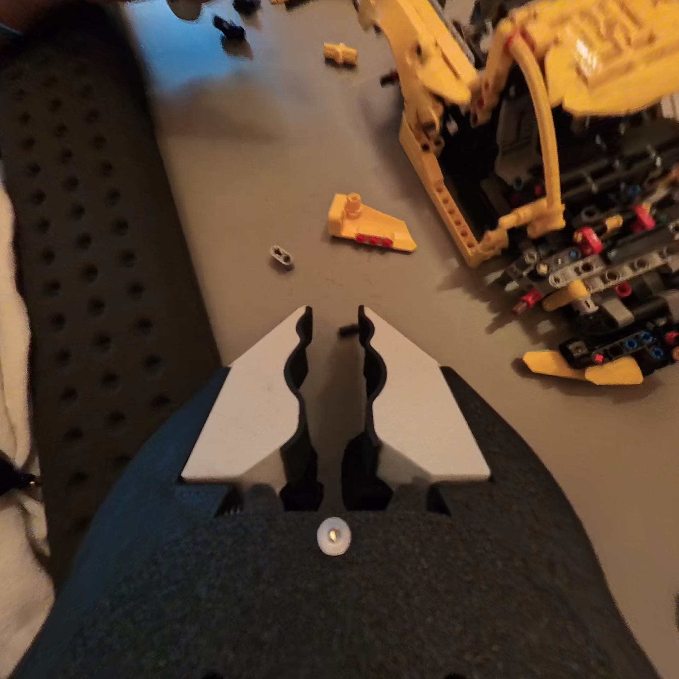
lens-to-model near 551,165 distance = 117 millimetres
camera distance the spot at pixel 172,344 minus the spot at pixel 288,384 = 65 millimetres
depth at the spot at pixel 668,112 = 168 millimetres
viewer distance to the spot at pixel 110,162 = 176 millimetres
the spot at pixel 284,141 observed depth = 196 millimetres
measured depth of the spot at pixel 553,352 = 151 millimetres
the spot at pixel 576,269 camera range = 140 millimetres
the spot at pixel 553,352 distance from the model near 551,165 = 89 millimetres
